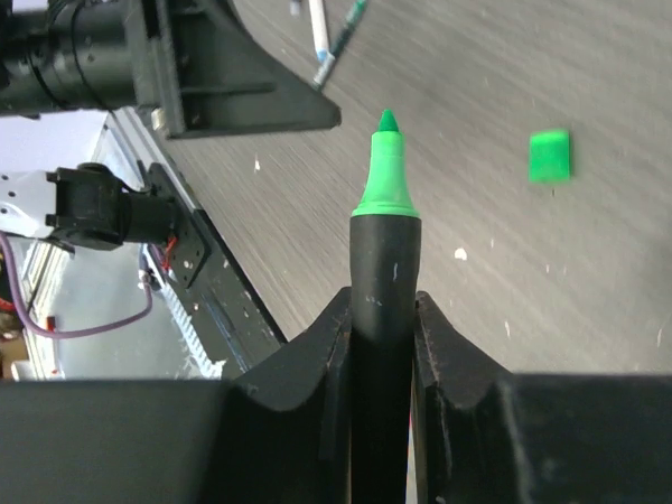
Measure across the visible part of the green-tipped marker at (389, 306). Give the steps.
True size ≈ 1.4 cm
Edge pixels: (351, 306), (413, 306)
Size in the image = 413 − 351 = 62 px
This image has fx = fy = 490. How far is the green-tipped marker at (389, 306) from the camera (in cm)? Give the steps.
Depth = focal length × true size / size in the image = 490 × 1.4 / 62 = 11.1 cm
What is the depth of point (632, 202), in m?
0.295
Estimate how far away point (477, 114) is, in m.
0.368
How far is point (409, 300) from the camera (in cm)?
10.9
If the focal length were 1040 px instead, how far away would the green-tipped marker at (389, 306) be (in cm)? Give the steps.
Depth = focal length × true size / size in the image = 1040 × 1.4 / 62 = 23.5 cm
